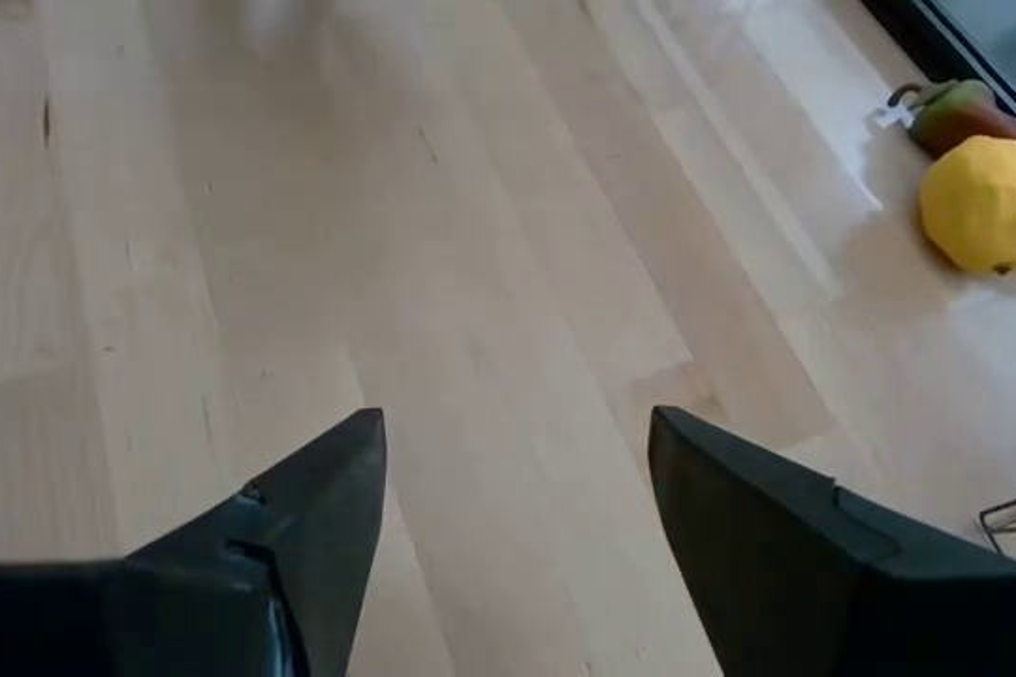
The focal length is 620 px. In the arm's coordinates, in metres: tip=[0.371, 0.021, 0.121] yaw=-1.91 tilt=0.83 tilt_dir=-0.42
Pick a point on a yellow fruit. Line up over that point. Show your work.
Yellow fruit: at (988, 190)
Spot straight below the gripper: (453, 545)
Offset right in the picture ≈ 0.241 m
Offset up in the picture ≈ 0.152 m
Picture right, in the arm's axes = (cos(yaw), sin(yaw)) = (cos(-1.91), sin(-1.91)) = (-0.333, -0.943)
Picture up, in the arm's axes = (-sin(yaw), cos(yaw)) = (0.943, -0.333)
Move = offset right * picture right + offset up * picture up = 0.241 * (-0.333, -0.943) + 0.152 * (0.943, -0.333) = (0.063, -0.278) m
Target = tip + move = (0.371, 0.021) + (0.063, -0.278) = (0.434, -0.257) m
Length of the move = sqrt(0.063^2 + (-0.278)^2) = 0.285 m
Lined up before moving (within 0.02 m)? 0.285 >= 0.02, so no
